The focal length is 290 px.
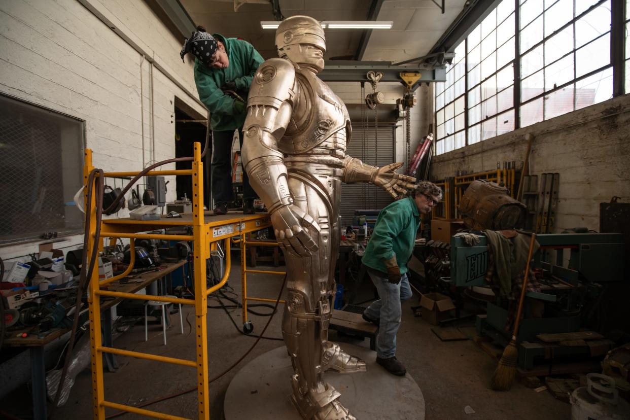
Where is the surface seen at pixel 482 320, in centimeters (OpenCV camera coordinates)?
(173, 115, 300)

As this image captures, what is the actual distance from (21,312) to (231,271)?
404cm

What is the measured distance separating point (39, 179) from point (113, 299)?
136cm

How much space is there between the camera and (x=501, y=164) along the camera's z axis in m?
5.25

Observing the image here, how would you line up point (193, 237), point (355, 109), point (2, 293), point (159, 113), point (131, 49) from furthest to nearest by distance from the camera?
point (355, 109) → point (159, 113) → point (131, 49) → point (2, 293) → point (193, 237)

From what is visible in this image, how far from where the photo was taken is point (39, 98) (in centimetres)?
241

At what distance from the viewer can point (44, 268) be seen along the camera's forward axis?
2230 millimetres

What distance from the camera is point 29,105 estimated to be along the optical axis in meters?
2.36

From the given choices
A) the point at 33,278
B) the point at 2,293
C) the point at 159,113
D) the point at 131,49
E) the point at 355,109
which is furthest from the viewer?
the point at 355,109

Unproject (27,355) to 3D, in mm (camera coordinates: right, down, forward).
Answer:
(-2118, 1069, 2129)

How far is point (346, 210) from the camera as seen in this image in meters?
8.32

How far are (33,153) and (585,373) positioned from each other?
16.2 ft

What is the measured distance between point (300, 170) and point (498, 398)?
227 cm

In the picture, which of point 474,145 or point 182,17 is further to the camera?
point 474,145

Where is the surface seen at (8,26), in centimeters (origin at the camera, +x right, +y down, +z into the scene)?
(-227, -136, 215)

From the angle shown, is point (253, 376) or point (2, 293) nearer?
point (2, 293)

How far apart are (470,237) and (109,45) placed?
4.26 meters

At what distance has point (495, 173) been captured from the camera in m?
5.38

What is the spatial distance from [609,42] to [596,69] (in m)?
0.29

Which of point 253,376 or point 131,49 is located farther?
point 131,49

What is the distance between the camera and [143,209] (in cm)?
153

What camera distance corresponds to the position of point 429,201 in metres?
2.43

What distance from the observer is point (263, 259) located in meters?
6.24
